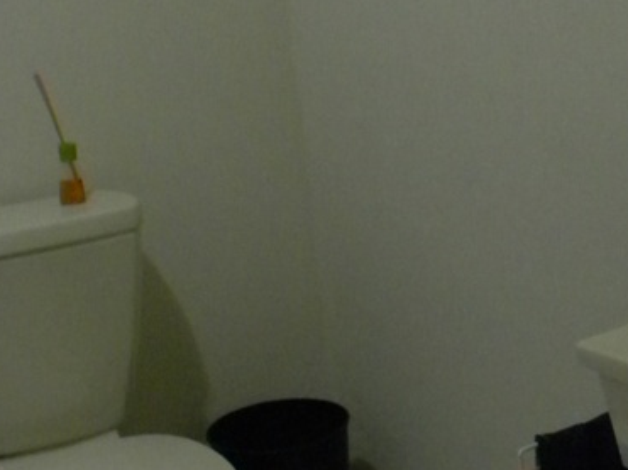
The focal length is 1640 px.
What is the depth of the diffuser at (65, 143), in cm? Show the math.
Endpoints: (41, 75), (70, 206)
True size: about 24.9 cm
Apparent size = sqrt((70 - 41)^2 + (206 - 75)^2) = 134 px
Depth = focal length * true size / apparent size = 1640 * 24.9 / 134 = 304.7 cm
